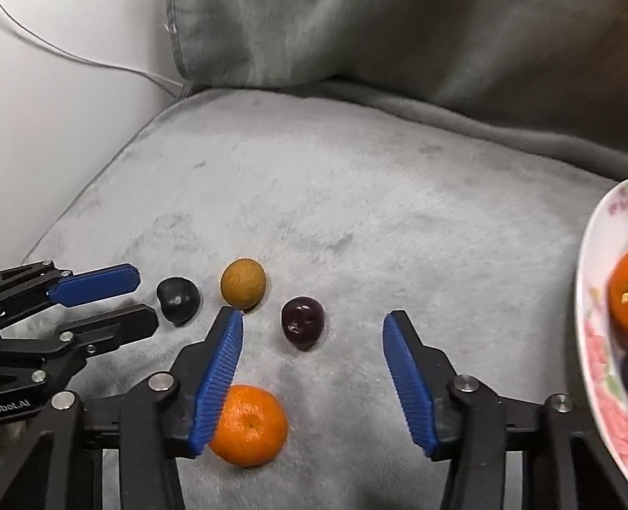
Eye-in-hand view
How much depth separates the mandarin at pixel (249,427) from the plum at pixel (178,300)? Tell me briefly.
Around 6 centimetres deeper.
Could you work out the distance between the flowered plate at pixel (602,235) and the plum at pixel (178,300)? Tell me briefly.
My estimate is 23 centimetres.
Identify whichever of point (254,125) and the flowered plate at pixel (602,235) lies farther from the camera. Tell me briefly.
I'd go with point (254,125).
Depth order question: does point (90,351) come after point (135,229) going away from the camera?
No.
How far does the dark red fruit at pixel (303,321) lie from the point of view of this shot? Tell me briefly.
16 centimetres.
Looking from the camera, how much further away is point (316,50) than point (493,322)? Tell me briefly.
9 centimetres.
depth from camera for point (451,302)
Tell me briefly.
16 centimetres, roughly.
